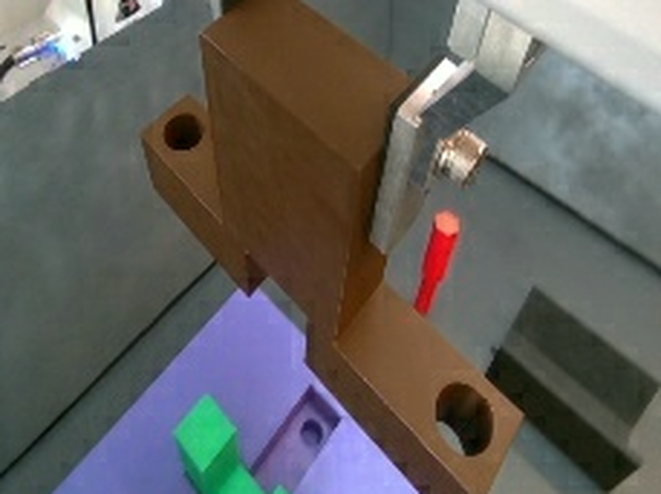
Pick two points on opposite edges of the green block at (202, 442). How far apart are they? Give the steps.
Actual span ≈ 5.0 cm
Edge pixels: (182, 422), (233, 473)
Apparent span = √((233 - 182)² + (473 - 422)²) = 72 px
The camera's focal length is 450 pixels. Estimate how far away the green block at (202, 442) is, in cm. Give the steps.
Depth = focal length × actual span / apparent span = 450 × 5.0 / 72 = 31.2 cm
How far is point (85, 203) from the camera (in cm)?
42.9
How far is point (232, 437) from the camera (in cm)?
30.5
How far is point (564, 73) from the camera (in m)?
0.56
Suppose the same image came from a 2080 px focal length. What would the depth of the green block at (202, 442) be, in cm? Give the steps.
Depth = focal length × actual span / apparent span = 2080 × 5.0 / 72 = 144.4 cm
